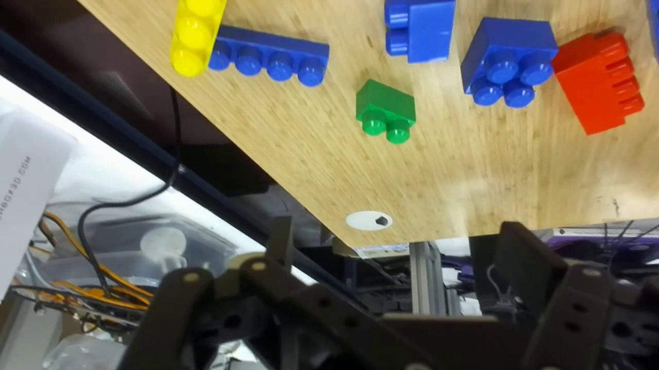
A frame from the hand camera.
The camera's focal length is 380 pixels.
Pixel (81,44) is further than pixel (475,142) by how much? In centimetres, please. Roughly is fine. -> 24 cm
Find the difference in distance from the camera, pixel (543,212) versus pixel (228,36). In centimetres, please. Roughly is fine. -> 32 cm
Compute the norm of the vector from pixel (265,312) to pixel (543,212). In centimetres, please. Roughly is fine. -> 72 cm
How far away from the viewer does pixel (265,312) sit? In centimetres, please. Roughly is fine. -> 11 cm
